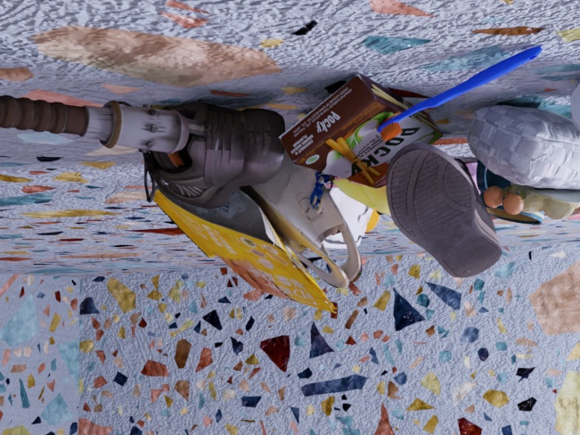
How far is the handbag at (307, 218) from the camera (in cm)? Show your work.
Edges: (245, 188), (361, 271)
True size ≈ 18.2 cm
Size in the image = √((361 − 245)² + (271 − 188)²) = 143 px
Focal length ≈ 820 px
Distance from the camera = focal length × true size / size in the image = 820 × 18.2 / 143 = 104.4 cm
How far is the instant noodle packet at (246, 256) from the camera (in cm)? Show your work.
Edges: (156, 191), (334, 310)
True size ≈ 26.1 cm
Size in the image = √((334 − 156)² + (310 − 191)²) = 214 px
Distance from the camera = focal length × true size / size in the image = 820 × 26.1 / 214 = 100.0 cm
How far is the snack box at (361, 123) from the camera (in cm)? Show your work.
Edges: (314, 170), (410, 91)
True size ≈ 12.8 cm
Size in the image = √((410 − 314)² + (170 − 91)²) = 124 px
Distance from the camera = focal length × true size / size in the image = 820 × 12.8 / 124 = 84.6 cm
